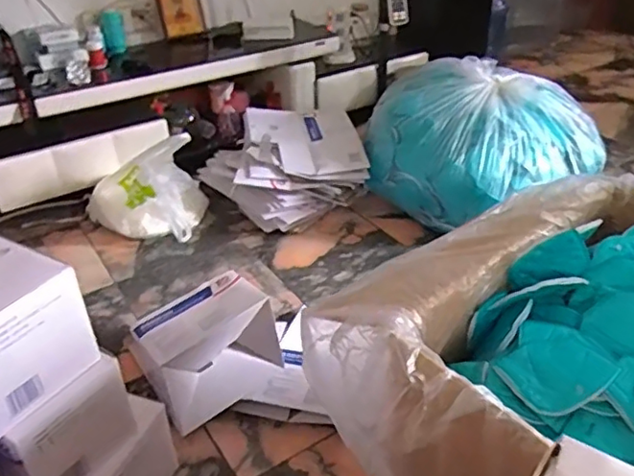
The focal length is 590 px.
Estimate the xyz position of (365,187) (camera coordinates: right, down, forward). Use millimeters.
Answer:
(156, -160, 1890)

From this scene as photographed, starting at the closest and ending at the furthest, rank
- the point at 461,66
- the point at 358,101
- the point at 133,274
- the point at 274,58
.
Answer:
1. the point at 133,274
2. the point at 461,66
3. the point at 274,58
4. the point at 358,101

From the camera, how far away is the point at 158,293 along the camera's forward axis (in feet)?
5.256

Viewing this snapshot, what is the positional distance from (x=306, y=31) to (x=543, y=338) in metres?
1.707

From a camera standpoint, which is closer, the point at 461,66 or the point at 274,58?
the point at 461,66

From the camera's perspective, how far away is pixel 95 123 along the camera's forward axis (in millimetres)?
1837

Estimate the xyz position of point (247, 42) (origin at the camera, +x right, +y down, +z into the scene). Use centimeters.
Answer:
(-25.4, -71.9, 219.2)

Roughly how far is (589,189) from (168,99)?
1.535 metres

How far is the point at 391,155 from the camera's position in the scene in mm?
1783

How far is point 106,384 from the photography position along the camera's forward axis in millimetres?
946

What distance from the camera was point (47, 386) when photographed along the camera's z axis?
0.858 meters

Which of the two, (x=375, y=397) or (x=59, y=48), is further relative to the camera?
(x=59, y=48)

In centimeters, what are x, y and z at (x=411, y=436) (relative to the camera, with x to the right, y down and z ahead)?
(10.1, 21.1, 63.2)

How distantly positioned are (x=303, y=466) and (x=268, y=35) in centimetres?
156.1

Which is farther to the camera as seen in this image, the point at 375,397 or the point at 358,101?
the point at 358,101

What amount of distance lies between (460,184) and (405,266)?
0.872m

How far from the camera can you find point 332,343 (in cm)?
80.2

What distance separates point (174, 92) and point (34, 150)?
1.753ft

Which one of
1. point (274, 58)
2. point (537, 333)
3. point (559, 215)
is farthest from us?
point (274, 58)

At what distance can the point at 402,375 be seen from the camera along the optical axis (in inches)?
26.35

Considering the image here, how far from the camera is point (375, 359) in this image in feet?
2.371

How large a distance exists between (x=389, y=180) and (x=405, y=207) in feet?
0.309

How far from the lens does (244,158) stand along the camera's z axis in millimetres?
1962
